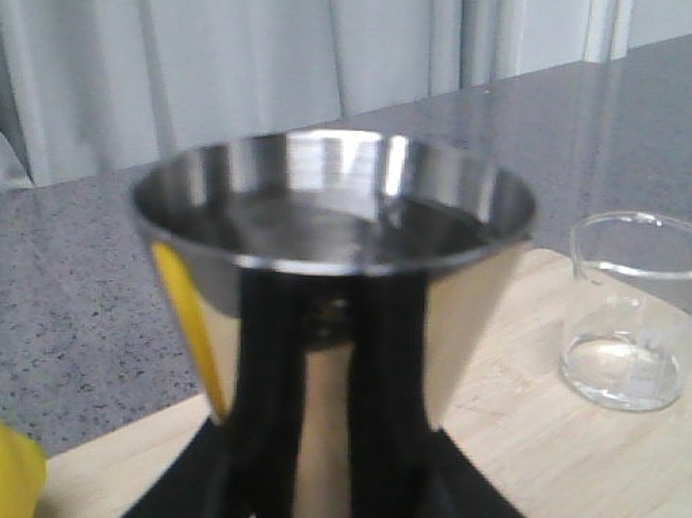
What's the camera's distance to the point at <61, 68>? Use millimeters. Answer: 509 mm from the camera.
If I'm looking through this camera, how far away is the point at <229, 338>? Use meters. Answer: 0.070 m or so.
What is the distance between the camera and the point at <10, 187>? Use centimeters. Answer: Maybe 51.6 cm.
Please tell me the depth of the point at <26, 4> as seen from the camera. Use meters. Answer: About 0.469 m.
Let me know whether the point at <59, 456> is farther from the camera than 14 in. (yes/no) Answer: No.
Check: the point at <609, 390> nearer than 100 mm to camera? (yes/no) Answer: No.
